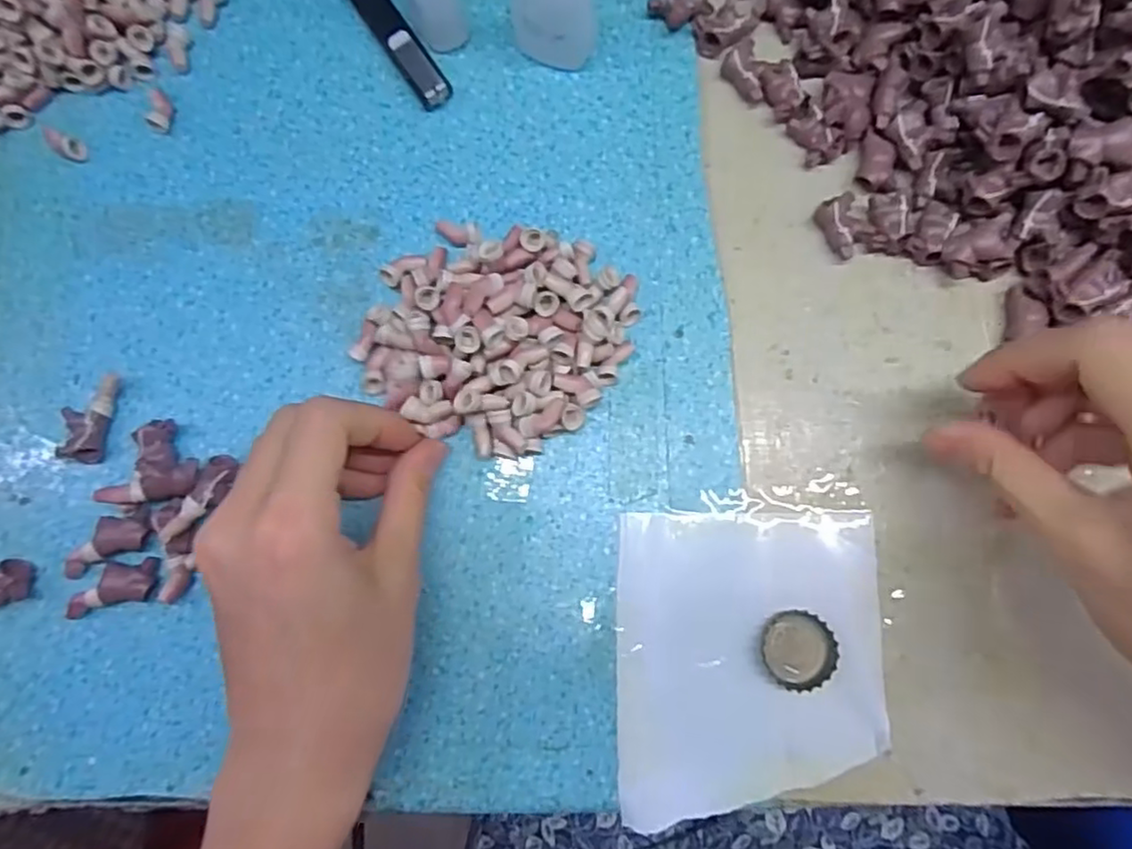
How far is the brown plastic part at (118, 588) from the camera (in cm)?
26.3
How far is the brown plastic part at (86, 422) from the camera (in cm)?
27.3
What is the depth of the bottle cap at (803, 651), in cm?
25.1
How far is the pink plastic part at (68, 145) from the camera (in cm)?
29.4
